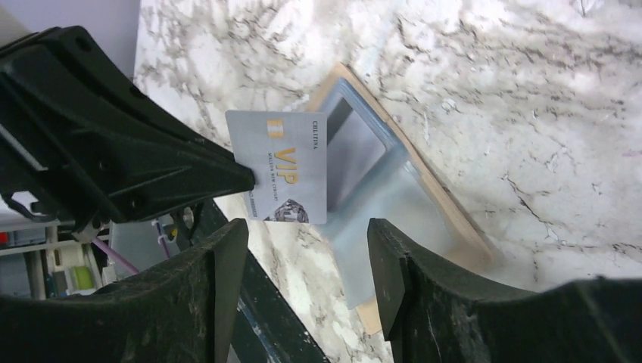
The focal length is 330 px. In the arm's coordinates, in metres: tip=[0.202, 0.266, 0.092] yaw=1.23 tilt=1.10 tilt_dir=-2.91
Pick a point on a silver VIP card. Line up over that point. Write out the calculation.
Silver VIP card: pixel (279, 143)
Going straight down, the gripper lands at: (397, 211)
Offset right in the picture ≈ -0.037 m
Offset up in the picture ≈ 0.040 m
Picture right, in the arm's axes = (cos(yaw), sin(yaw)) = (cos(1.23), sin(1.23)) = (0.334, 0.942)
Picture up, in the arm's axes = (-sin(yaw), cos(yaw)) = (-0.942, 0.334)
Move = offset right × picture right + offset up × picture up = -0.037 × (0.334, 0.942) + 0.040 × (-0.942, 0.334) = (-0.050, -0.021) m
Goal = tip + move = (0.202, 0.266) + (-0.050, -0.021) = (0.152, 0.245) m
Distance to move = √((-0.050)² + (-0.021)²) = 0.054 m
Lined up to begin with (within 0.02 m)? 0.054 ≥ 0.02, so no
